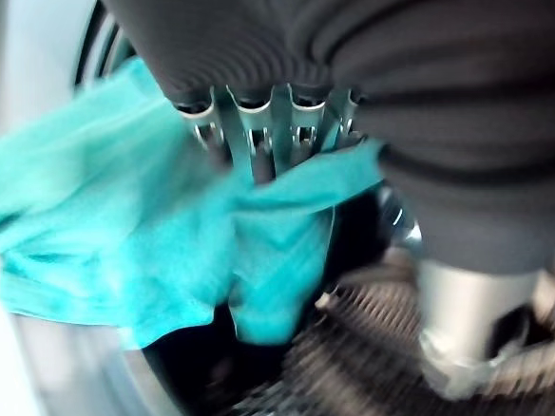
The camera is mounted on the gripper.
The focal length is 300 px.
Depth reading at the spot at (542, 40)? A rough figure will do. 34 mm.
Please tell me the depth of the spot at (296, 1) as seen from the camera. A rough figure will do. 46 mm.
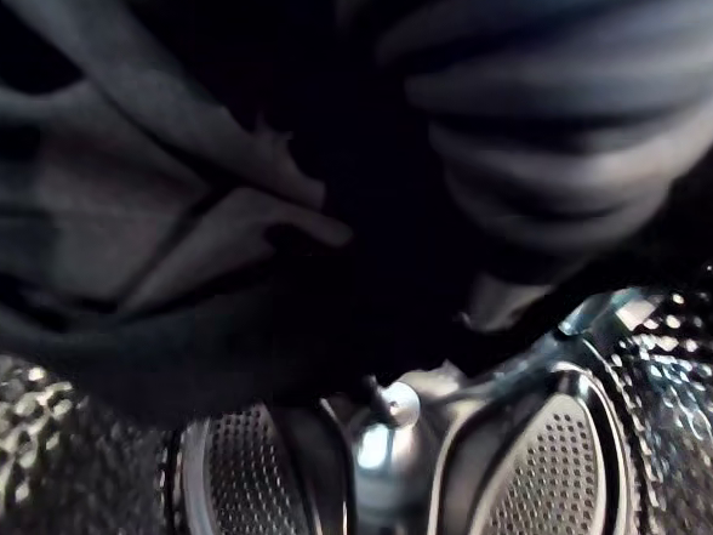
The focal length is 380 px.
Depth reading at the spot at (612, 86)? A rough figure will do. 69 mm.
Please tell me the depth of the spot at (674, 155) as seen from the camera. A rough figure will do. 75 mm.
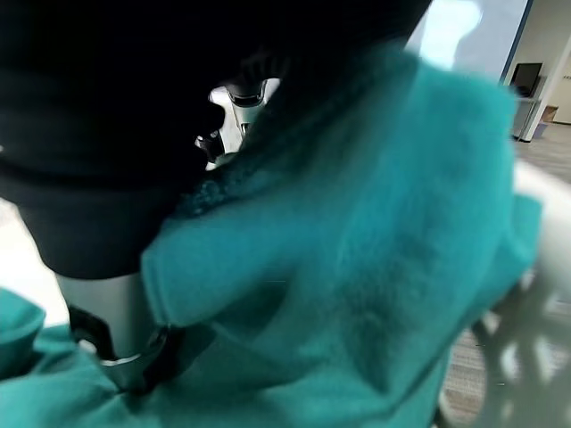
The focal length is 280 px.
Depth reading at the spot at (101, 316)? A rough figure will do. 62 mm.
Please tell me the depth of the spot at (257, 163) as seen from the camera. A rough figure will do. 65 mm.
